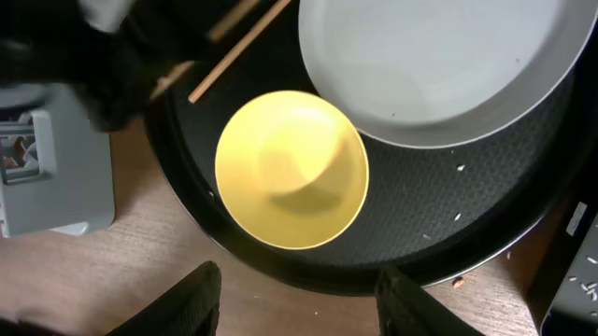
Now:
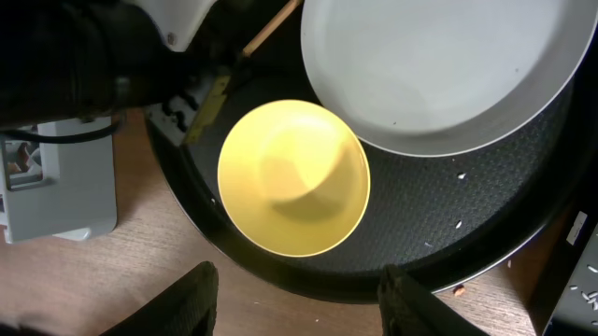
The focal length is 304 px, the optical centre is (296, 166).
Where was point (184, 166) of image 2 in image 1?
[182, 160]
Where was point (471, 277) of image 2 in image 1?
[469, 269]
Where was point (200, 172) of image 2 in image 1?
[197, 164]
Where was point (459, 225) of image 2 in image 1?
[458, 217]
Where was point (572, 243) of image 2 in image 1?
[571, 234]
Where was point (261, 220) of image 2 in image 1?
[259, 213]
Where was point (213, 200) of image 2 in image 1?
[211, 193]
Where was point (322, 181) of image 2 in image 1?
[321, 174]
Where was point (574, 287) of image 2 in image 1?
[573, 278]
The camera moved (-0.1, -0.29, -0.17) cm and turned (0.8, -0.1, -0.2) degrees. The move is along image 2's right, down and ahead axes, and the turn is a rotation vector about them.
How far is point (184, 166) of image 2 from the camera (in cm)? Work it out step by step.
In image 1: (182, 160)
Lens distortion: small
Corrected for the turn = (182, 160) rotated by (-0.8, 0.1, 0.2) degrees = (183, 164)
Disparity in y = 164 - 166 = -2 px, too small to triangulate
Depth by eye ≈ 30.6 cm
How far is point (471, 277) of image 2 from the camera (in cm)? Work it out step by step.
In image 1: (469, 269)
Lens distortion: small
Corrected for the turn = (469, 269) rotated by (-0.8, 0.1, 0.2) degrees = (470, 274)
Disparity in y = 274 - 277 = -3 px, too small to triangulate
Depth by eye ≈ 23.0 cm
